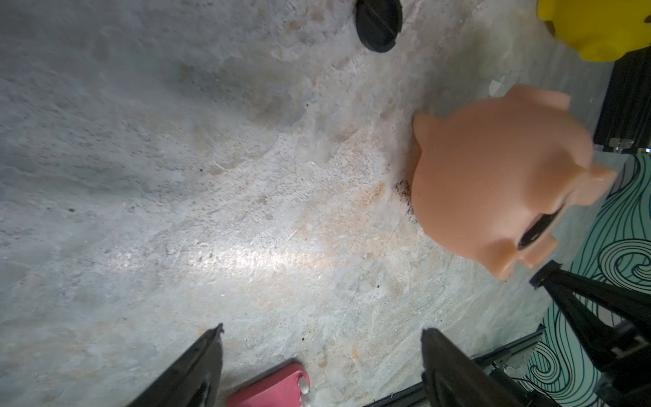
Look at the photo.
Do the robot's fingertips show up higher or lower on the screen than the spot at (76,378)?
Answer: Higher
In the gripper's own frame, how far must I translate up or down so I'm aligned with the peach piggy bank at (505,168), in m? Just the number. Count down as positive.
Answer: -0.046
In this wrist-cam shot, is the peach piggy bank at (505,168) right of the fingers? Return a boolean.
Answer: True
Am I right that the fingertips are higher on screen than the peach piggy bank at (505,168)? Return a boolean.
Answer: False
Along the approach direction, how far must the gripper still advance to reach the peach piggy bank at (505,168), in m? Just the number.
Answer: 0.069
